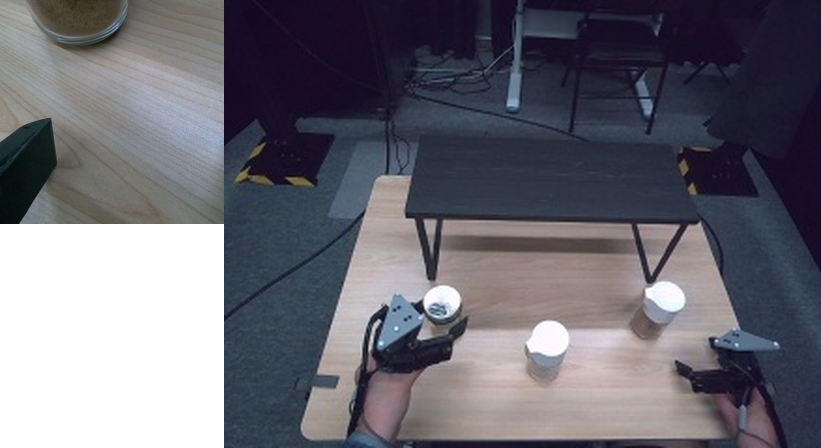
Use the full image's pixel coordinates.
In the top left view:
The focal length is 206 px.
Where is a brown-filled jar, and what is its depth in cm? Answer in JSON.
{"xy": [75, 16], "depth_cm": 8.5}
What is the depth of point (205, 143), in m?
0.078
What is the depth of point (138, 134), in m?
0.080
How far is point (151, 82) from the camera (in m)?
0.091
